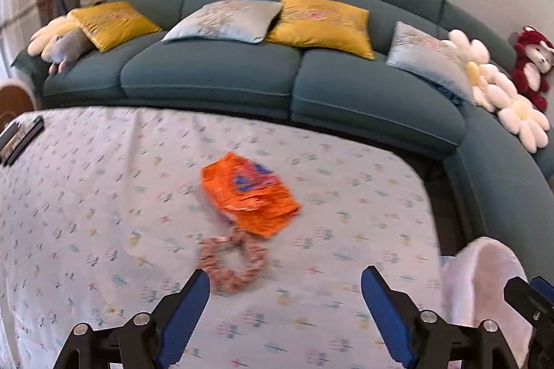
- If pixel rows were numbered from the bottom of the photo upward, which of the crumpled orange wrapper or the pink scrunchie would sit on a higher-numbered row?
- The crumpled orange wrapper
- If the photo were rotated 90 degrees clockwise, which would be further left: the pink scrunchie or the crumpled orange wrapper?
- The pink scrunchie
